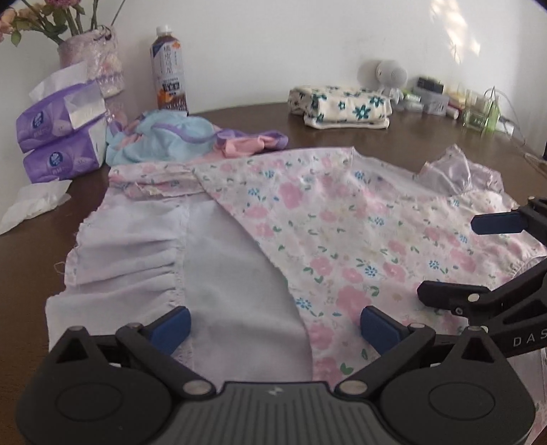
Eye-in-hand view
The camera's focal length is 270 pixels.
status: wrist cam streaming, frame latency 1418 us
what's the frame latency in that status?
The frame latency is 1418 us.
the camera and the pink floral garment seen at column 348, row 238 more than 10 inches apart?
No.
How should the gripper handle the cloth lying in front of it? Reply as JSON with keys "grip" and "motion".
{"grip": "light pinch on an edge or fold", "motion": "lift slowly so it doesn't snag or bunch up"}
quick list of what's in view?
floral fabric, tissue packs, vase, bottles, black gripper
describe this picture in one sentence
A black gripper is over a light floral garment spread on a dark wooden table, with tissue packs, a vase and other items toward the back.
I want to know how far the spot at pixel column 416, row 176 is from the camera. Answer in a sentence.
Along the camera's viewing axis, the spot at pixel column 416, row 176 is 11.2 inches out.
